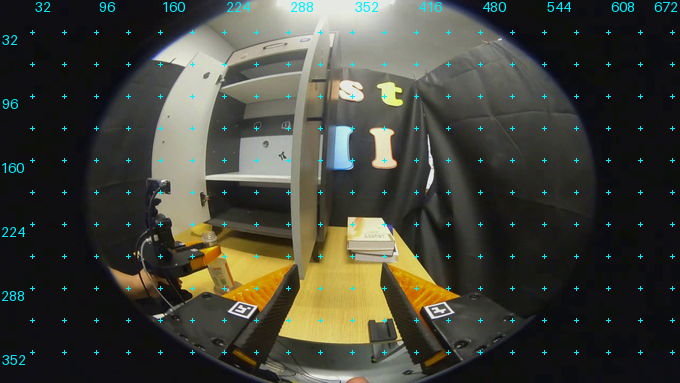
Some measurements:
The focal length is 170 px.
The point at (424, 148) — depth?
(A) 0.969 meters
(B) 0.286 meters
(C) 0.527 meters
(A) 0.969 meters
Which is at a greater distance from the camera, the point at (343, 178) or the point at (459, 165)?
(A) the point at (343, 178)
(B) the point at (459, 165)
(A) the point at (343, 178)
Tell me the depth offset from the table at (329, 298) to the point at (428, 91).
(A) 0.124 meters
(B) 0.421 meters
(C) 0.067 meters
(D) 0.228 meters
(B) 0.421 meters
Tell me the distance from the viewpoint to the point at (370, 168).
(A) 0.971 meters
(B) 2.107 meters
(A) 0.971 meters
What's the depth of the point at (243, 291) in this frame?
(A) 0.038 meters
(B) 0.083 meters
(B) 0.083 meters
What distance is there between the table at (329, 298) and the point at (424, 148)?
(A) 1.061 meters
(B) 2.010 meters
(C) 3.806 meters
(A) 1.061 meters
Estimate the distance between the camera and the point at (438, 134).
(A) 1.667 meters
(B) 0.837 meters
(B) 0.837 meters
